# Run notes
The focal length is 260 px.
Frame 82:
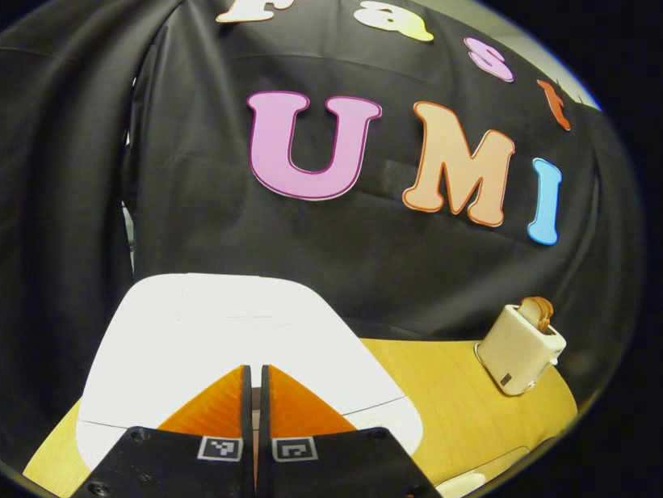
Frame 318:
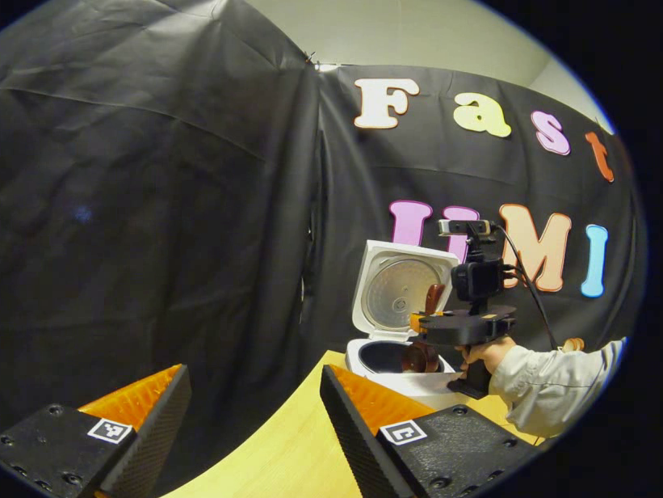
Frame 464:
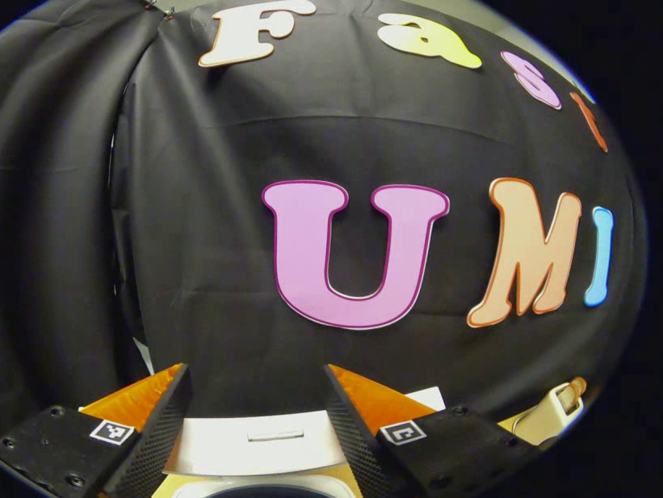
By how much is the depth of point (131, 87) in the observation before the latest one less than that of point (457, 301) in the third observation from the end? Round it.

48 cm

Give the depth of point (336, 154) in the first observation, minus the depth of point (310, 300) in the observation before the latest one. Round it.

-42 cm

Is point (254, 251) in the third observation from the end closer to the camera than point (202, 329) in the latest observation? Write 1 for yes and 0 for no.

0

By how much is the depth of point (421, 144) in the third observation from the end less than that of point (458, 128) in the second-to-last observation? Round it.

26 cm

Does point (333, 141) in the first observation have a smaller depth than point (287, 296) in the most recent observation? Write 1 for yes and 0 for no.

0

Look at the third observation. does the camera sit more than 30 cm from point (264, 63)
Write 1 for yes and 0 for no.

1

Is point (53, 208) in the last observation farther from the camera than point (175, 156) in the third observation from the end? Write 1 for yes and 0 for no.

0

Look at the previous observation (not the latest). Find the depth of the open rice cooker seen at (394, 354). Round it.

59 cm

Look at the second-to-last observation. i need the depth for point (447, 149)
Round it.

87 cm

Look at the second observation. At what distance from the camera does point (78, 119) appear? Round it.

17 cm

